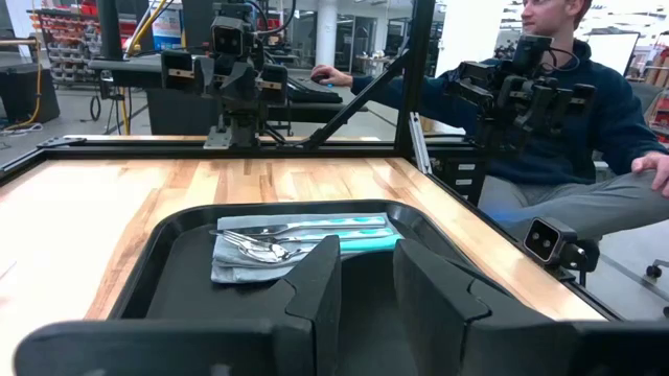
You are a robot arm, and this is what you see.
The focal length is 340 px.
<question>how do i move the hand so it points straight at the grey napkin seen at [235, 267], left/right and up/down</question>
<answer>left by 11.9 cm / down by 14.4 cm</answer>
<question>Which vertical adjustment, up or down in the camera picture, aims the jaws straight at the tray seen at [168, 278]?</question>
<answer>down</answer>
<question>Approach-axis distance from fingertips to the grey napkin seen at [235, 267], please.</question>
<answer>about 21.3 cm</answer>
